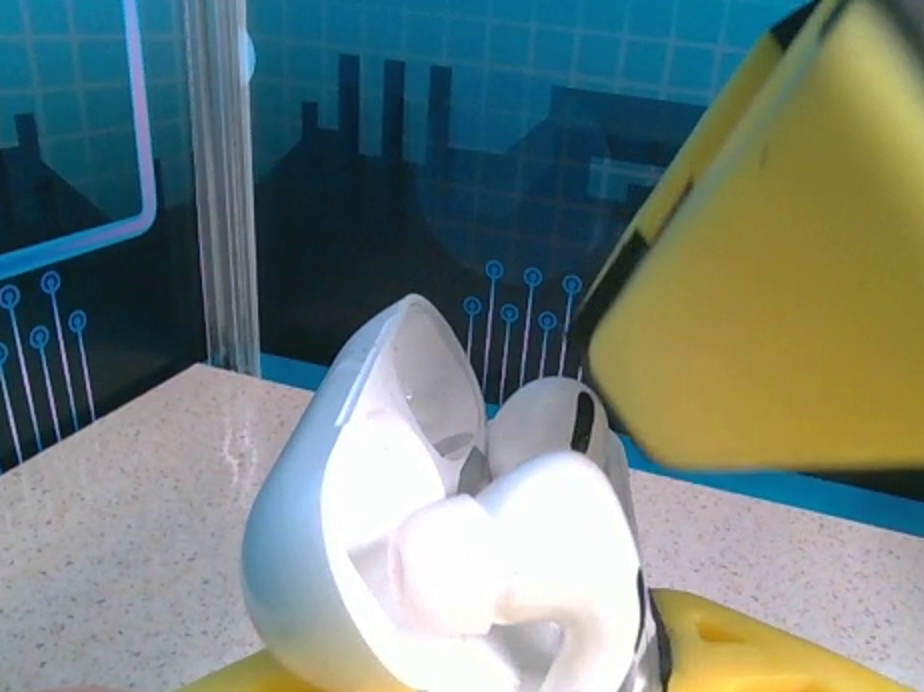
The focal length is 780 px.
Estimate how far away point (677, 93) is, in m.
0.616
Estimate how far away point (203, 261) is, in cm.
75.7
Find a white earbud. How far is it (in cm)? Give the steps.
Pixel: (537, 547)
Edge pixels: (457, 635), (636, 555)
Span in the image = √((636 − 457)² + (635 − 555)²) = 196 px
True span ≈ 1.7 cm
Distance from the camera = focal length × true span ÷ span in the image = 780 × 1.7 ÷ 196 = 6.8 cm
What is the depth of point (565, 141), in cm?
65.4
